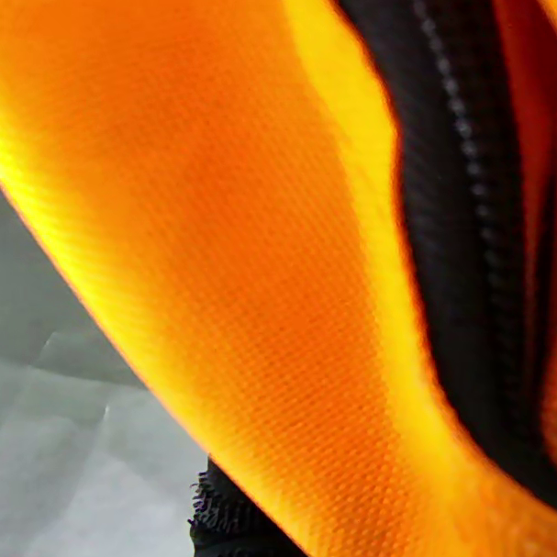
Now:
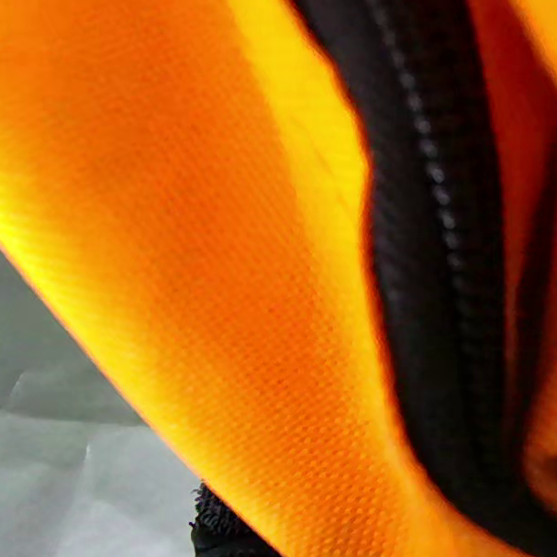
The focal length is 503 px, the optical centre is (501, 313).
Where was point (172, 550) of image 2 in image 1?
[176, 512]
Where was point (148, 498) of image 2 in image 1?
[158, 460]
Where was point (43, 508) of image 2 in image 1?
[61, 461]
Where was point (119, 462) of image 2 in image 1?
[135, 423]
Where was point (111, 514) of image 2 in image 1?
[123, 472]
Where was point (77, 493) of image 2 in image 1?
[94, 449]
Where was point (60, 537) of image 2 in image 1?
[74, 489]
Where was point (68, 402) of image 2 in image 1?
[92, 363]
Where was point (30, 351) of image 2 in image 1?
[62, 313]
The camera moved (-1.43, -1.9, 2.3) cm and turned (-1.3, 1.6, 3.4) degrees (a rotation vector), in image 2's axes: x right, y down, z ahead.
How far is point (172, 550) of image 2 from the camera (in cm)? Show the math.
In image 1: (176, 512)
Lens distortion: small
With the camera's turn undone = (176, 512) rotated by (1.3, -1.6, -3.4) degrees = (171, 522)
Shift in y = 522 − 550 = -28 px
Pixels from centre = 522 − 313 = 209 px
Depth = (focal length × move down − pixels from centre × move ahead) / shift = (503 × (-1.9) − 209 × 2.3) / (-28) = (-955.7 − 480.7) / (-28) = -1436.4 / (-28) = 51.3 cm
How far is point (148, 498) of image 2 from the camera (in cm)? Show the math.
In image 1: (158, 460)
Lens distortion: small
With the camera's turn undone = (158, 460) rotated by (1.3, -1.6, -3.4) degrees = (149, 471)
Shift in y = 471 − 498 = -27 px
Pixels from centre = 471 − 313 = 158 px
Depth = (focal length × move down − pixels from centre × move ahead) / shift = (503 × (-1.9) − 158 × 2.3) / (-27) = (-955.7 − 363.4) / (-27) = -1319.1 / (-27) = 48.9 cm
